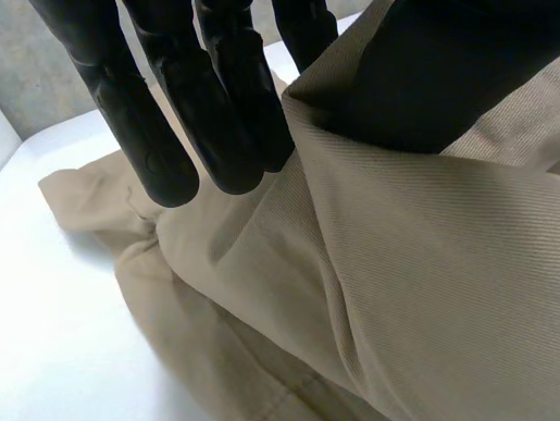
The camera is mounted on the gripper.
pixel (109, 392) depth (from camera) - 229 millimeters
pixel (134, 373) depth estimate - 233 millimeters
depth at pixel (145, 162) - 116 millimeters
proximity winner pixel (65, 294) vs pixel (124, 376) - Pixel (124, 376)
farther from viewpoint pixel (92, 378) vs pixel (61, 277) - Pixel (61, 277)
